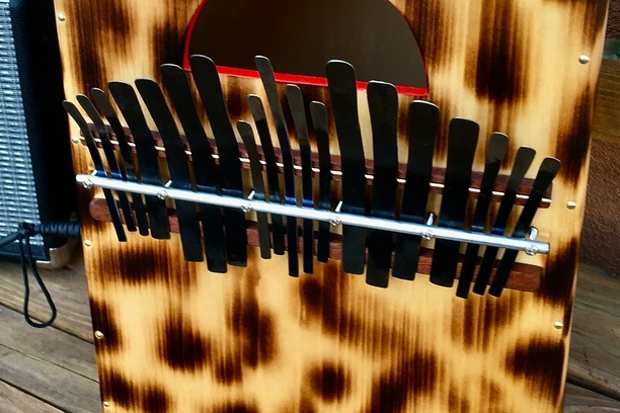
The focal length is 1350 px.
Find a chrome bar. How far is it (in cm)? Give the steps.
Position in the image: (321, 216)
Opposite edges: (76, 180), (547, 247)
Size in pixels = sqrt((547 - 76)^2 + (247 - 180)^2) = 476 px
Actual size: about 28.5 cm
Depth = focal length * actual size / size in pixels = 1350 * 28.5 / 476 = 80.8 cm
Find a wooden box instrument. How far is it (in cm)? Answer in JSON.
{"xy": [338, 90], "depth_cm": 77.8}
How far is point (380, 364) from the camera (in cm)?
87.3
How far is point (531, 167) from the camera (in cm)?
79.2
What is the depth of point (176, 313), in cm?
91.1
